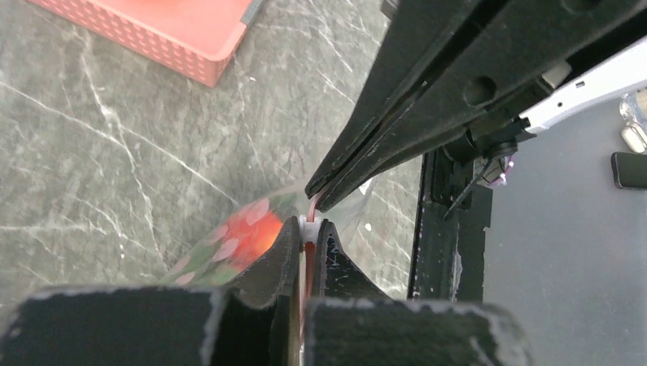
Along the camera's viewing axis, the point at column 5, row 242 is 36.8 centimeters out.
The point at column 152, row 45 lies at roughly 41.2 centimeters from the camera.
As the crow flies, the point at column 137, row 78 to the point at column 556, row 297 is 70.2 centimeters.
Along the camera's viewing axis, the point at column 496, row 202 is 56.8 centimeters out.
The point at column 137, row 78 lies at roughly 45.1 centimeters from the camera.
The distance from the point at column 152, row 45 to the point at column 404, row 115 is 39.7 centimeters.
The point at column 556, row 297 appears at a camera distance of 55.7 centimeters.
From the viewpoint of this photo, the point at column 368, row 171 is 13.3 centimeters away.
